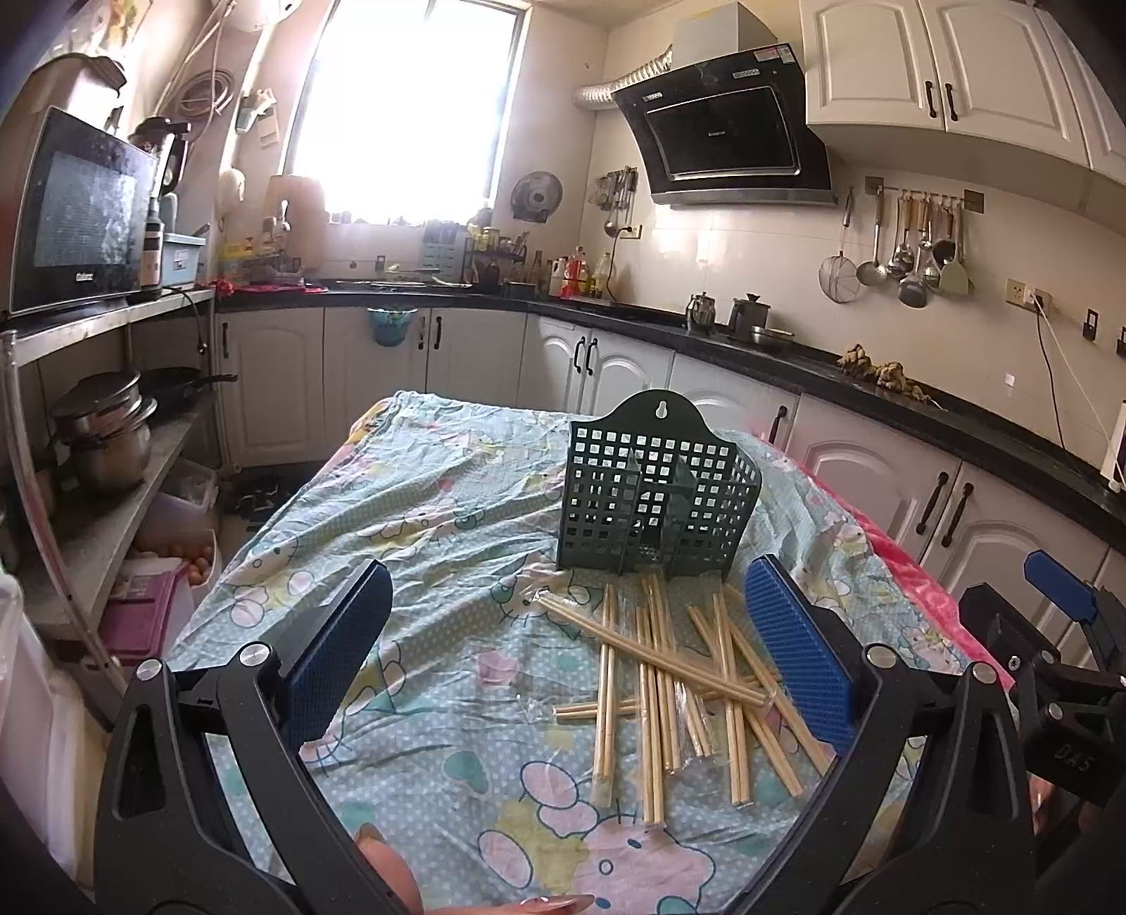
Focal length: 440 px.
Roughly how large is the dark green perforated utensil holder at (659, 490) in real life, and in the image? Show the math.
Actual size ≈ 16.8 cm
Opposite edges: (654, 564), (670, 391)
Size in the image = √((670 − 654)² + (564 − 391)²) = 174 px
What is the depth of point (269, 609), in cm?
26.8
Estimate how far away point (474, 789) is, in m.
0.179
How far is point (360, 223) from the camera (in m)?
1.720
